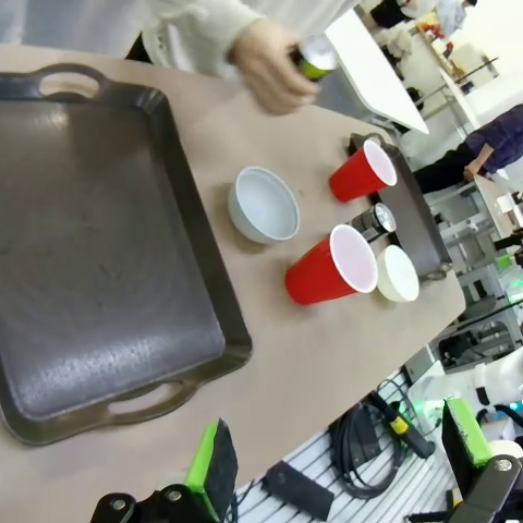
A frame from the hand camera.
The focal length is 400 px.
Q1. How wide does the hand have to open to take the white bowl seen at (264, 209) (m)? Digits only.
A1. 0.109

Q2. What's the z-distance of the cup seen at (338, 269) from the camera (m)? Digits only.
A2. 0.480

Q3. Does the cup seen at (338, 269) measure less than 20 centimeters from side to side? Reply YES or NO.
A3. YES.

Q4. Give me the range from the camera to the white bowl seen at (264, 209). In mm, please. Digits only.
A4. 572

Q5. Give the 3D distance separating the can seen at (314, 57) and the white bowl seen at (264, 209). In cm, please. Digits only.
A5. 24.6

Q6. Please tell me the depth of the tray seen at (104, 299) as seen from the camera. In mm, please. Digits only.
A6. 347

